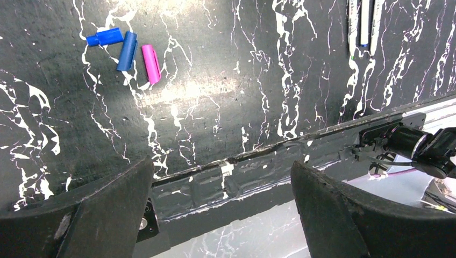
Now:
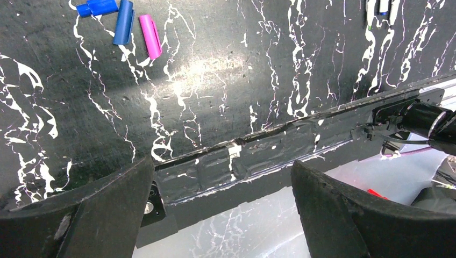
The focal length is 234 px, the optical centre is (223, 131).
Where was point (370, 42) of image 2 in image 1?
[354, 70]
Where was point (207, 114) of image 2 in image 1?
[202, 134]
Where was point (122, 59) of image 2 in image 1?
[124, 83]
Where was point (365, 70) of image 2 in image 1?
[350, 95]
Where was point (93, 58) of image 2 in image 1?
[98, 82]
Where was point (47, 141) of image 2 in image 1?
[49, 157]
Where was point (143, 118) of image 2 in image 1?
[141, 137]
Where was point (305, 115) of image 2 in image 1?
[294, 137]
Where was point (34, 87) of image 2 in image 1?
[42, 107]
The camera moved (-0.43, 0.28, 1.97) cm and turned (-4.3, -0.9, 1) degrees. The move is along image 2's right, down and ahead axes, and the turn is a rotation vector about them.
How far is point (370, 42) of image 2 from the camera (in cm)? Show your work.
In image 1: (354, 70)
Lens distortion: small
With the camera's turn undone = (354, 70) rotated by (4.3, 0.9, -1) degrees = (361, 48)
Parallax in x = 361 − 370 = -9 px, too small to triangulate
Depth by eye ≈ 36.2 cm
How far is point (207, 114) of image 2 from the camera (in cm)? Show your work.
In image 1: (202, 134)
Lens distortion: small
With the camera's turn undone = (202, 134) rotated by (4.3, 0.9, -1) degrees = (206, 117)
Parallax in y = 117 − 114 = 3 px, too small to triangulate
Depth by eye ≈ 30.5 cm
